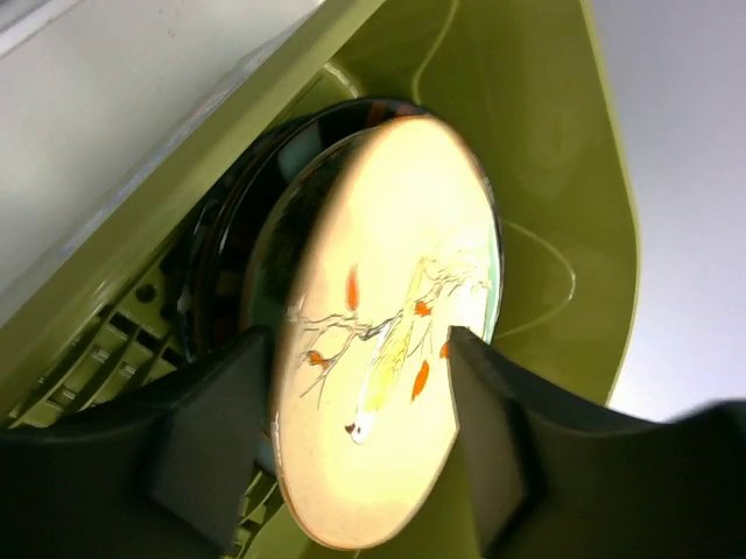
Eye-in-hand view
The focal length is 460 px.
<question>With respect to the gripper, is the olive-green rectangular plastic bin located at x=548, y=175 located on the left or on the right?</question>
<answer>Right.</answer>
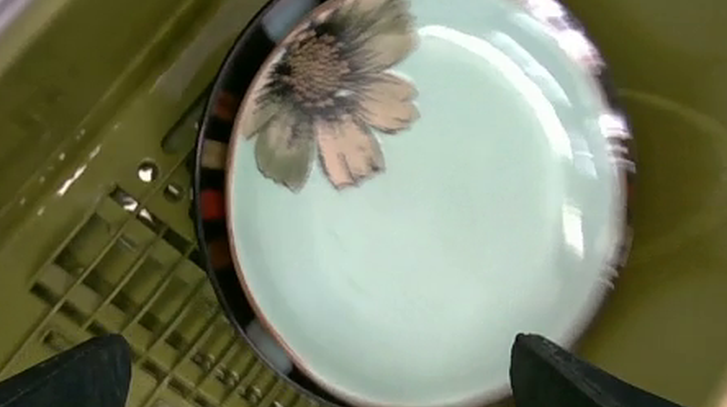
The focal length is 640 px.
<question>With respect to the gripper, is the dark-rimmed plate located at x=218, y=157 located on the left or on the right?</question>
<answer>Left.</answer>
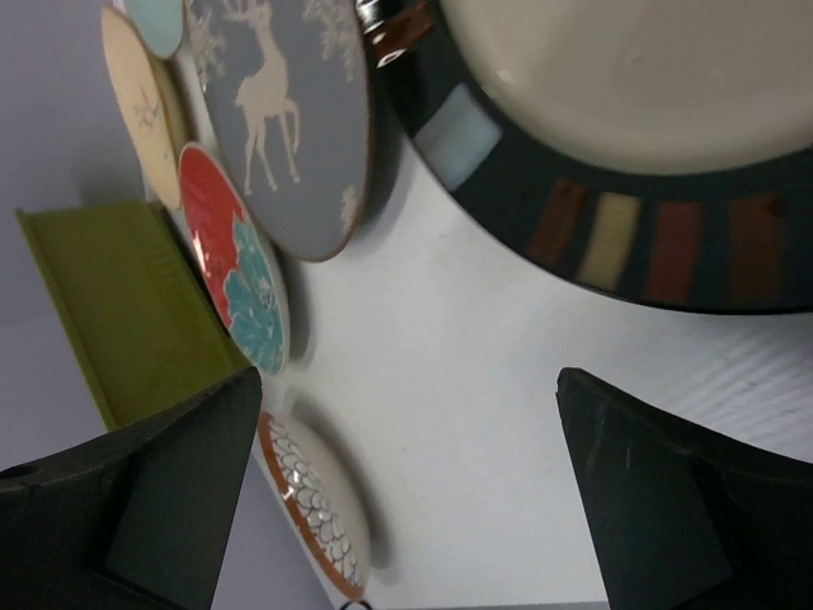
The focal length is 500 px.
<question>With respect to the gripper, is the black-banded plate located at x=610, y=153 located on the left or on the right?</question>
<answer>Right.</answer>
